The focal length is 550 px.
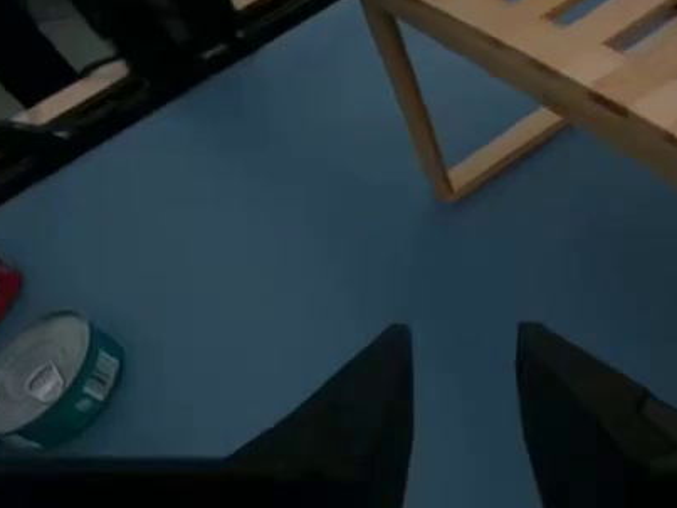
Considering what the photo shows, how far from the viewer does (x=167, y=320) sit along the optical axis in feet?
1.330

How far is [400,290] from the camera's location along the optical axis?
343mm

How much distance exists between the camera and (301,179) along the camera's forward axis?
44.8 centimetres

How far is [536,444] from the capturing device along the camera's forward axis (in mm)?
87

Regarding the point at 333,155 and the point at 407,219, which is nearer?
the point at 407,219

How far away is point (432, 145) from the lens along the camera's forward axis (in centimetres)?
32.7

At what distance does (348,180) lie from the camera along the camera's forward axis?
0.426 meters

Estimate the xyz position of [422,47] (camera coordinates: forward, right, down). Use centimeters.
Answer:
(50.0, 7.8, -19.1)

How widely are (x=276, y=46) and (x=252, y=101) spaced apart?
9.6cm

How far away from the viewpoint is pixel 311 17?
619 mm

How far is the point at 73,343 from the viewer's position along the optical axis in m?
0.375

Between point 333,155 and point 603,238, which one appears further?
point 333,155

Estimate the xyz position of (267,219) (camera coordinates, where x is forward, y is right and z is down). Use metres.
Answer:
(0.433, -0.052, -0.026)

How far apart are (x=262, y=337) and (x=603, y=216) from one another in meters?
0.227

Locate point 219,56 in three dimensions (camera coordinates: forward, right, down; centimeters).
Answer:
(61.0, -12.6, -21.2)

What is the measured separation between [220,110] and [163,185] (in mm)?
102

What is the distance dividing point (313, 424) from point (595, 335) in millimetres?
250

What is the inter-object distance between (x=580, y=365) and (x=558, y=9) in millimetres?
143

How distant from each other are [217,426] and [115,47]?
41.9 cm

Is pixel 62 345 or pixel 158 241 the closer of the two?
pixel 62 345

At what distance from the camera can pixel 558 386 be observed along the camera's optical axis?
7.5 cm

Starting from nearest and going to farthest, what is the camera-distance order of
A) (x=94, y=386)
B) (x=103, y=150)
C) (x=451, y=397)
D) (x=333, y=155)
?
(x=451, y=397) < (x=94, y=386) < (x=333, y=155) < (x=103, y=150)

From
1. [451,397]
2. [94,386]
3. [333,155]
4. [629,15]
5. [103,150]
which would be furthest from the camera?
[103,150]
